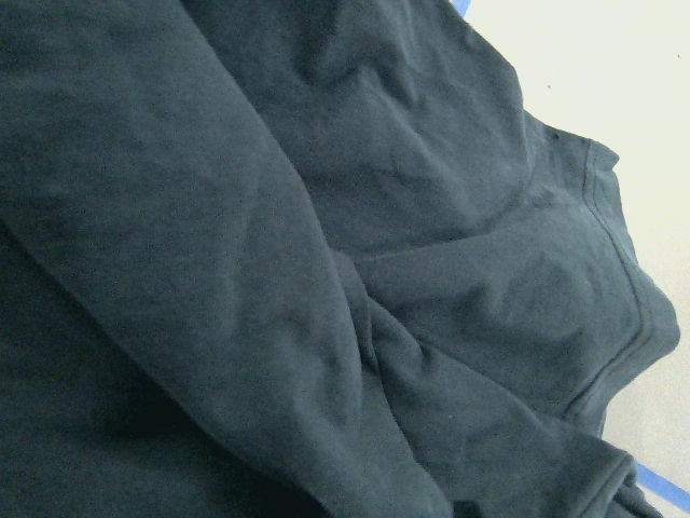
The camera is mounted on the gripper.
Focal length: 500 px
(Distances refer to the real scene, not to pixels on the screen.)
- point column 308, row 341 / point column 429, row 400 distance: 6.0 cm.
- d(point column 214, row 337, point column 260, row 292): 1.6 cm.
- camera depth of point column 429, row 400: 16.8 cm.
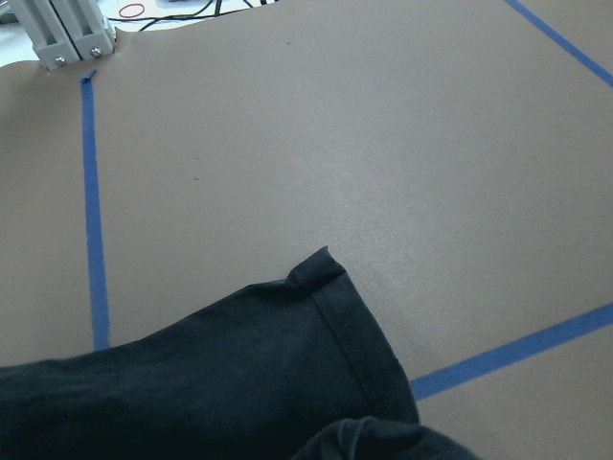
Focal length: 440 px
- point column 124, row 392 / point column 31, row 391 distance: 5.0 cm.
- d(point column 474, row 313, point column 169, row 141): 25.2 cm.
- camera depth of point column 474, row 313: 24.1 cm.
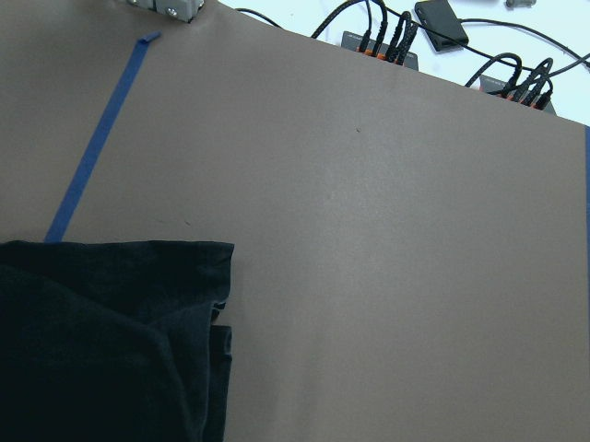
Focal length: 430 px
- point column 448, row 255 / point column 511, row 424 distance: 12.4 cm.
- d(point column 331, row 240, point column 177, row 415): 15.3 cm.
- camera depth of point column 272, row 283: 29.6 cm.
